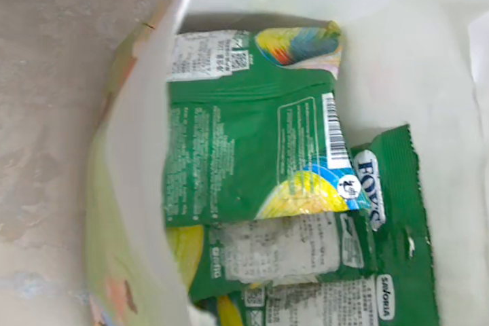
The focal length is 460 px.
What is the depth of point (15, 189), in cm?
30.0
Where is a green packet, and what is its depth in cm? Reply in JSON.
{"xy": [257, 160], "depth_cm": 22.9}
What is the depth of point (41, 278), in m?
0.301
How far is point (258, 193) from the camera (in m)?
0.225
